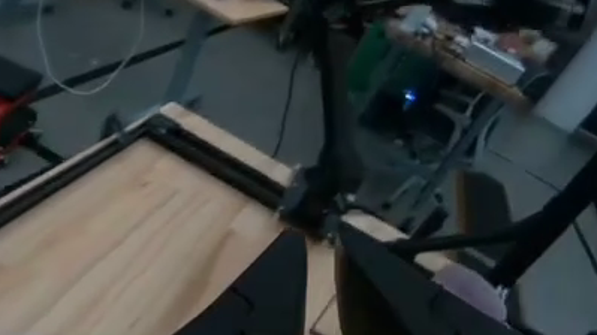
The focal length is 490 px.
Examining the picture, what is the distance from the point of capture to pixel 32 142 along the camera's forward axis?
1.931 m

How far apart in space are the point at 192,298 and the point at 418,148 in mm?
2306

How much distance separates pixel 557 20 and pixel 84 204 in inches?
27.18

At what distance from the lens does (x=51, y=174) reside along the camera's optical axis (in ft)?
2.395

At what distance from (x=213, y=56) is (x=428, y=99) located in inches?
59.21

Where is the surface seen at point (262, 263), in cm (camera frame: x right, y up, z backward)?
(-0.6, -1.7, -8.5)

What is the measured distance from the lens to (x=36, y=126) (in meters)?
2.019

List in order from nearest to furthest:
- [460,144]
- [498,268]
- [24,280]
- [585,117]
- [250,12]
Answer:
[24,280] → [498,268] → [250,12] → [460,144] → [585,117]

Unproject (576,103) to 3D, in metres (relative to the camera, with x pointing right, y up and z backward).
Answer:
(2.751, 0.628, -4.861)

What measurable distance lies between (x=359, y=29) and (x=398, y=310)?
898mm

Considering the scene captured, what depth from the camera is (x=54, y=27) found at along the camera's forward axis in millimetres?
2730

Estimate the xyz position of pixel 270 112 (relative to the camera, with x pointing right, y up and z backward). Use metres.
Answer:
(-0.182, 0.343, -3.064)

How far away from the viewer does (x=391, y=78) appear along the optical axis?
2.848 metres

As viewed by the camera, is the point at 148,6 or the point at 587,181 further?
the point at 148,6

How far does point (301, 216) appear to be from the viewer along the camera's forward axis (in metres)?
0.933

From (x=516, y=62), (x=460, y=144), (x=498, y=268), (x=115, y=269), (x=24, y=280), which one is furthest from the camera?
(x=460, y=144)

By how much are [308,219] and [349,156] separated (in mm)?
149

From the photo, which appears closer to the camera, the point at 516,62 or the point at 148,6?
the point at 516,62

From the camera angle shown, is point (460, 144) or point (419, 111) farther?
point (419, 111)

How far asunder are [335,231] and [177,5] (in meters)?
3.188

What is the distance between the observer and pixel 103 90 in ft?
8.092

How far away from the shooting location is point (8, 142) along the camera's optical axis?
176.0 cm

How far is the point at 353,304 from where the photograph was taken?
3.54 inches
